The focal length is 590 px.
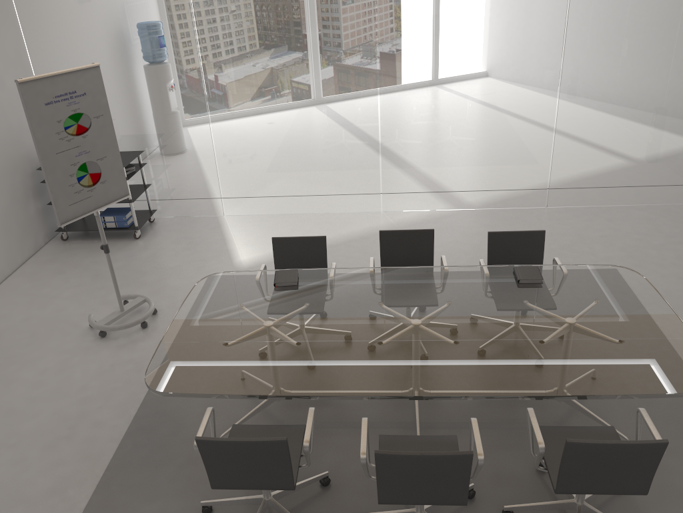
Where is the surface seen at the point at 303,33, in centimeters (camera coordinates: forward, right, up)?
(607, -39, 229)

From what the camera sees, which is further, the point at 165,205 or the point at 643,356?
the point at 165,205

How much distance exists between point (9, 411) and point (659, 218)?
20.7 ft

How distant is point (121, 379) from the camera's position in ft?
14.4

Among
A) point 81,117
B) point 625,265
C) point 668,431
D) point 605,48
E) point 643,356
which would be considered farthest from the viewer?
point 605,48

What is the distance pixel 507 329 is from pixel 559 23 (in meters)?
3.86

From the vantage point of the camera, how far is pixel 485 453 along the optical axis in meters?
3.54

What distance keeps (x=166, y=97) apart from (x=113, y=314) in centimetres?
266

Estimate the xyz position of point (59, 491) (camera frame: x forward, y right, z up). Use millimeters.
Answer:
(3475, -1660, -1377)

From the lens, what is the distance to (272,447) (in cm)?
267

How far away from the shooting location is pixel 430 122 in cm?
641

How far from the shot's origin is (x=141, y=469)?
3585 millimetres

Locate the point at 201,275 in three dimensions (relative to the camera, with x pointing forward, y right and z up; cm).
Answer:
(576, -136, -19)

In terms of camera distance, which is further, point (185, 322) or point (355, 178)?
point (355, 178)

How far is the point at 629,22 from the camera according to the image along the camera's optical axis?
19.1 feet

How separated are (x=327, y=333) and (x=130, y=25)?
4.44 metres

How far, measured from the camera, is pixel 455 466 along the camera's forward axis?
8.39 ft

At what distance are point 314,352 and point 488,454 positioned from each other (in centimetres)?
123

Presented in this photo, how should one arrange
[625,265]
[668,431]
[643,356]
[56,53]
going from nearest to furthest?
[643,356] < [668,431] < [625,265] < [56,53]

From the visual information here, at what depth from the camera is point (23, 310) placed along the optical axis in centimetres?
535

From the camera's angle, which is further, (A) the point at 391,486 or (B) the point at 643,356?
(B) the point at 643,356

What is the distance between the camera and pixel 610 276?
390cm

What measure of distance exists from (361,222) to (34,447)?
13.0 feet
